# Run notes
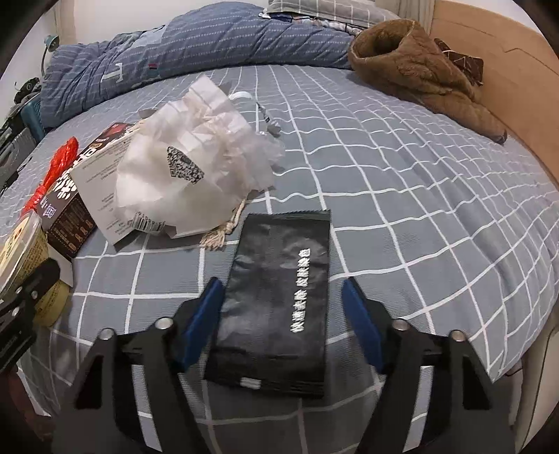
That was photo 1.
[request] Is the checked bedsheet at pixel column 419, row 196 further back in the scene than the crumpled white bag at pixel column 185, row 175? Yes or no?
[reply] yes
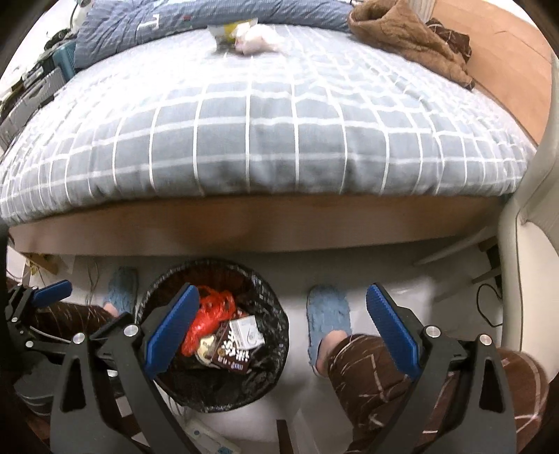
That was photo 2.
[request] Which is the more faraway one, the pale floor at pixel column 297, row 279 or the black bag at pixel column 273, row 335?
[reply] pale floor
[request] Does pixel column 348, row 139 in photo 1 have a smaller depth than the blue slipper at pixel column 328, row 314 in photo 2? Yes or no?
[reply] yes
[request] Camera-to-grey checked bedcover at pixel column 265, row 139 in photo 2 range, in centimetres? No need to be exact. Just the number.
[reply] 19
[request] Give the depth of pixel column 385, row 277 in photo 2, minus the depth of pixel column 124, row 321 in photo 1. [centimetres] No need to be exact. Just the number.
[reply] 54
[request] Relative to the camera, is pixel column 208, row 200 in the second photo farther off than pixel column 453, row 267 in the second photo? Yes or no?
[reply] no
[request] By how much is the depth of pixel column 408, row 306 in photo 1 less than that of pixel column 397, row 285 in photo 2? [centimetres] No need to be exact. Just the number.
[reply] 51
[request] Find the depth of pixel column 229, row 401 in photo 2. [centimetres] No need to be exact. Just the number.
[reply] 26
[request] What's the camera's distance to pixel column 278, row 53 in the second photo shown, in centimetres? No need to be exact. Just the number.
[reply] 29
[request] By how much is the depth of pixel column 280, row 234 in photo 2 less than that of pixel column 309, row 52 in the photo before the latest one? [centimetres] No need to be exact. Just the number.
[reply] 24
